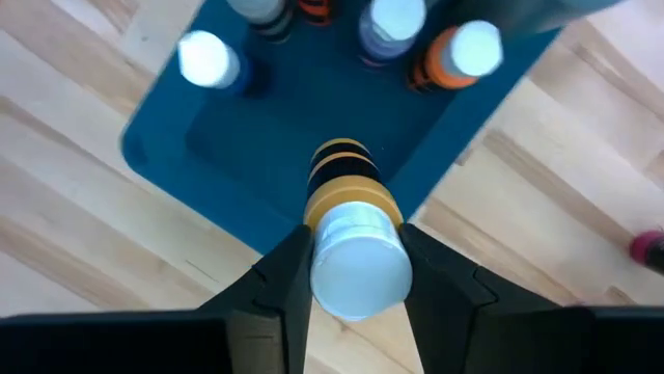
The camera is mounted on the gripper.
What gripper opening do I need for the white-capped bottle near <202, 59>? 25 mm.
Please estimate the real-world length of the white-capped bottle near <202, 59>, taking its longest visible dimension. 41 mm.
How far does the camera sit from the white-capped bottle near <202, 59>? 173 mm.
